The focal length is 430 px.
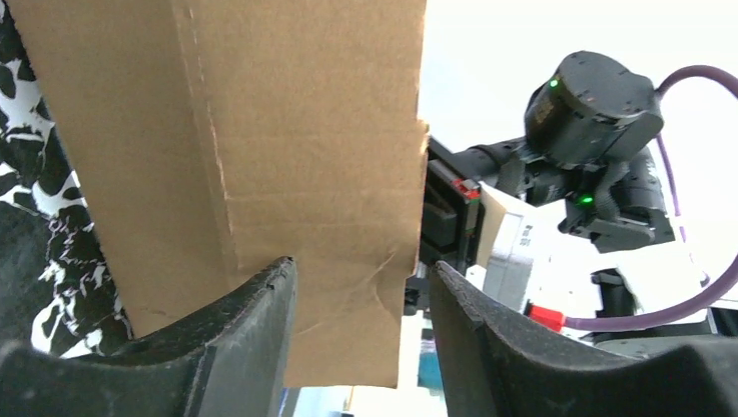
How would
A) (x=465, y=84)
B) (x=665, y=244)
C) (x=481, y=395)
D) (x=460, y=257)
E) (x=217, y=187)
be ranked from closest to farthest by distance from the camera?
(x=481, y=395)
(x=217, y=187)
(x=460, y=257)
(x=665, y=244)
(x=465, y=84)

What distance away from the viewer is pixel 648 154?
0.331 metres

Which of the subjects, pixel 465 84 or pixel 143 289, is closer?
pixel 143 289

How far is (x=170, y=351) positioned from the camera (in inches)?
2.71

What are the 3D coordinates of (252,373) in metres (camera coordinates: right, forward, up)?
(-0.026, 0.095, -0.037)

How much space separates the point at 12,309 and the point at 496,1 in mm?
605

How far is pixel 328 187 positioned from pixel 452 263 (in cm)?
16.6

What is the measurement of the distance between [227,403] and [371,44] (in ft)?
0.294

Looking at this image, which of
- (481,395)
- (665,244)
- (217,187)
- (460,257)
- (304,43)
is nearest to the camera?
(481,395)

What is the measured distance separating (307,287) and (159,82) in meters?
0.082

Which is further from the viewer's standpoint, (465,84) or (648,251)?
(465,84)

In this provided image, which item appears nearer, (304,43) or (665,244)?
(304,43)

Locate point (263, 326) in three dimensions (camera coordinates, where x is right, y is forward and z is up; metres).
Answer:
(-0.025, 0.104, -0.029)

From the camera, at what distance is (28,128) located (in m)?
0.135

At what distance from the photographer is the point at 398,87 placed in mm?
119

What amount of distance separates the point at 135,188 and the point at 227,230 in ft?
0.111

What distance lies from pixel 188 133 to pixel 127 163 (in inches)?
1.08

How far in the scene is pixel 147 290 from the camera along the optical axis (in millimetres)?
170

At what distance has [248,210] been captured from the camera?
0.139m

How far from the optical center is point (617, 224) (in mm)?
307

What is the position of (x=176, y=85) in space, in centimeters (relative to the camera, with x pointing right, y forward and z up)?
(-5.4, 12.1, 3.4)

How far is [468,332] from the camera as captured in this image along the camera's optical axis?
9.2 cm

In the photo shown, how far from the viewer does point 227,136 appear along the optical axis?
0.412ft
